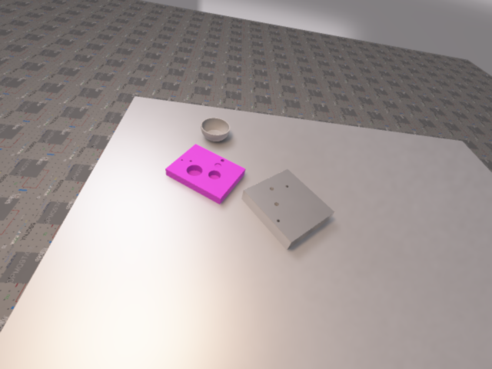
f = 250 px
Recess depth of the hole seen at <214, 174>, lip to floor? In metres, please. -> 0.016
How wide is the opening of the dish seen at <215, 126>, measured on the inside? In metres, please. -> 0.072
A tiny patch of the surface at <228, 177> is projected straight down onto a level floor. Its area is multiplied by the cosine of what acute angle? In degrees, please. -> 0
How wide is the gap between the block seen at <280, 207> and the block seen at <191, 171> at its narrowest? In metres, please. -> 0.030
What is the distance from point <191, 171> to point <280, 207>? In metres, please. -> 0.219
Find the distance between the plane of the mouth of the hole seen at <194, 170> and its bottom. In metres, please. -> 0.018
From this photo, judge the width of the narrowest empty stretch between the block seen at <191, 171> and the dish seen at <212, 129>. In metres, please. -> 0.041
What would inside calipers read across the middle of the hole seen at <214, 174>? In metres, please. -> 0.028
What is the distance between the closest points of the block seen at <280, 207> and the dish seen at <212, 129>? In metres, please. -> 0.173
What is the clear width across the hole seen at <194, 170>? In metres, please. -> 0.035
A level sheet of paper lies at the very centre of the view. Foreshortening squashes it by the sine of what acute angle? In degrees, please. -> 47
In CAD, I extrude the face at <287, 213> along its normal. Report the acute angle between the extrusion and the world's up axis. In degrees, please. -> 0
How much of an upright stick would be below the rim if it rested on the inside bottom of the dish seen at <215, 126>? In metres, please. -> 0.030
